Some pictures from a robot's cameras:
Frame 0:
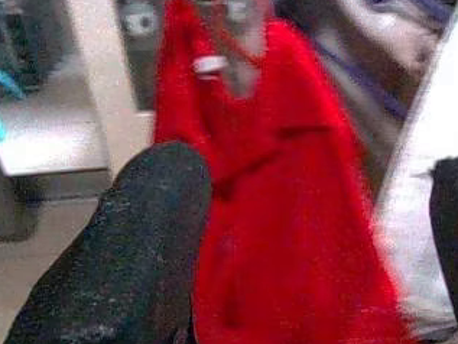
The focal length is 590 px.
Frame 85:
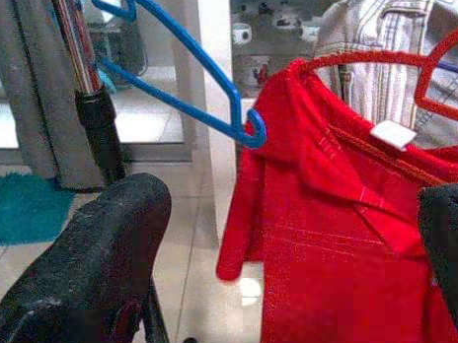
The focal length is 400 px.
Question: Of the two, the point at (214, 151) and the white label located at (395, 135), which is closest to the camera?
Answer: the white label located at (395, 135)

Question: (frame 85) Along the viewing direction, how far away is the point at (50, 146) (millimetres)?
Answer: 1219 mm

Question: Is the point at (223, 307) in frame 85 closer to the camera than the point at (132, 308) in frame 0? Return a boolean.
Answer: false

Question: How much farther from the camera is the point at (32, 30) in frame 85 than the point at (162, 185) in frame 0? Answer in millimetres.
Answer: 941 mm

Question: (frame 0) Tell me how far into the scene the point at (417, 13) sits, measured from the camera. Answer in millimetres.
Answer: 302 mm

